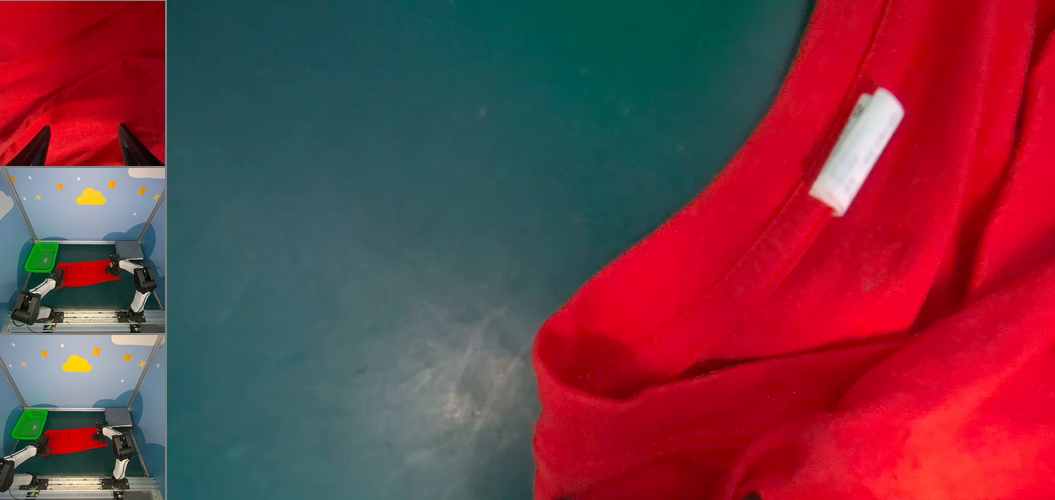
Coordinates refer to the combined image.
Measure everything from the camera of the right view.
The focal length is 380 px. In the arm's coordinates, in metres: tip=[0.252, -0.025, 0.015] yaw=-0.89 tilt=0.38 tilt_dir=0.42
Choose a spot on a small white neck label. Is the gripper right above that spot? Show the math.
Small white neck label: at (857, 151)
Where the gripper would land: (642, 463)
Gap right in the picture ≈ 0.047 m
Gap up in the picture ≈ 0.077 m
Picture right, in the arm's axes = (cos(yaw), sin(yaw)) = (cos(-0.89), sin(-0.89)) = (0.629, -0.777)
Picture up, in the arm's axes = (-sin(yaw), cos(yaw)) = (0.777, 0.629)
Move = gap right × picture right + gap up × picture up = 0.047 × (0.629, -0.777) + 0.077 × (0.777, 0.629) = (0.089, 0.012) m
Goal = tip + move = (0.252, -0.025) + (0.089, 0.012) = (0.341, -0.013) m
Distance to move = √(0.089² + 0.012²) = 0.090 m
Lined up (within 0.02 m)? 0.090 ≥ 0.02, so no
